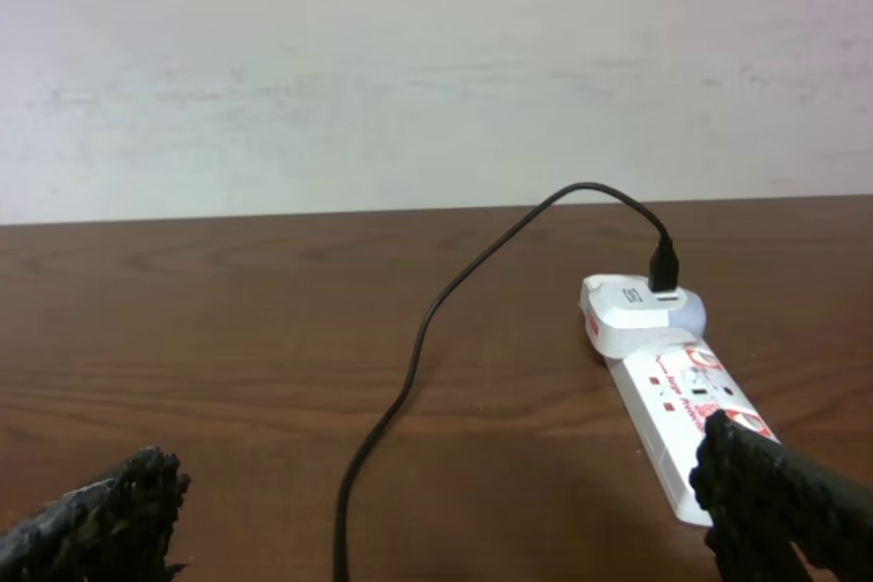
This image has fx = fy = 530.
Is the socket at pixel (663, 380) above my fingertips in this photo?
yes
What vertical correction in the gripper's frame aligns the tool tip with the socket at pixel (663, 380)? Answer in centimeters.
11.1 centimeters down
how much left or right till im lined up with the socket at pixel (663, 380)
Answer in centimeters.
14.8 centimeters right
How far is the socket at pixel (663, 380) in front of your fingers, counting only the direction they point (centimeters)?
about 19.4 centimeters
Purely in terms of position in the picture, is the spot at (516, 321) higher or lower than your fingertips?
higher
